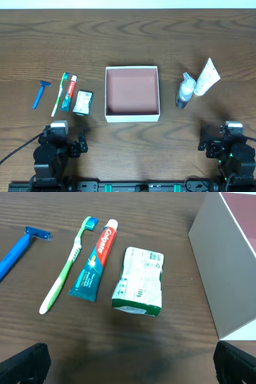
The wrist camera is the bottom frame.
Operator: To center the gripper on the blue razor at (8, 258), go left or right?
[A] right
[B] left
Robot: [B] left
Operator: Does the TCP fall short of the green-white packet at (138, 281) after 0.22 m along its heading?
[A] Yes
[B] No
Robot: [B] No
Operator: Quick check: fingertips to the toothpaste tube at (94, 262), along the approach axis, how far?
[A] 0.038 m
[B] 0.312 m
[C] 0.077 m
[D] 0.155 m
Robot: [D] 0.155 m
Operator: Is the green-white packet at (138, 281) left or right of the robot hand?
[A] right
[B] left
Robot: [A] right
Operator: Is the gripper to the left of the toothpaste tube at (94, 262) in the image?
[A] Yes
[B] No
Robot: [B] No
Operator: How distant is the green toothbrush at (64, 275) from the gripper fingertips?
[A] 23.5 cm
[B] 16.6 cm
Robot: [B] 16.6 cm
